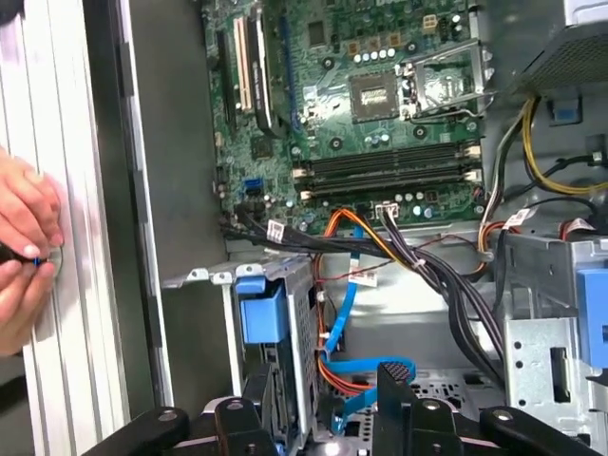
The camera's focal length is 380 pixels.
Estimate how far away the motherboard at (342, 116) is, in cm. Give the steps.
Actual size ~ 24.9 cm
Edges: (213, 116), (480, 116)
Size in pixels = 480 - 213 = 267 px
Distance from the camera = focal length * actual size / size in pixels = 380 * 24.9 / 267 = 35.4 cm
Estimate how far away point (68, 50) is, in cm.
43.3
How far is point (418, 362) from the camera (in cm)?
36.3
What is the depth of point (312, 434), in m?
0.262
